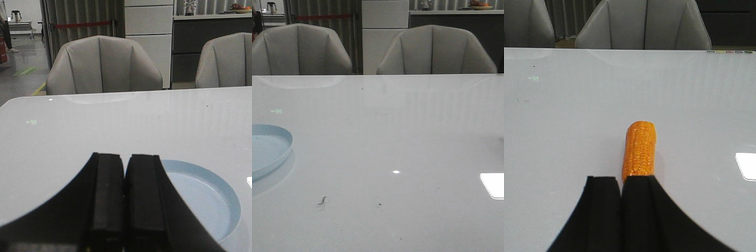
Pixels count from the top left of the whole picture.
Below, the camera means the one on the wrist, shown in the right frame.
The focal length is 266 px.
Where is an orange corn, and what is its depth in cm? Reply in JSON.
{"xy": [640, 149], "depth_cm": 34.3}
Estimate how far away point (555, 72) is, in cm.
69.8
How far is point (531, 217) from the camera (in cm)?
30.5
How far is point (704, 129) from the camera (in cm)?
45.9
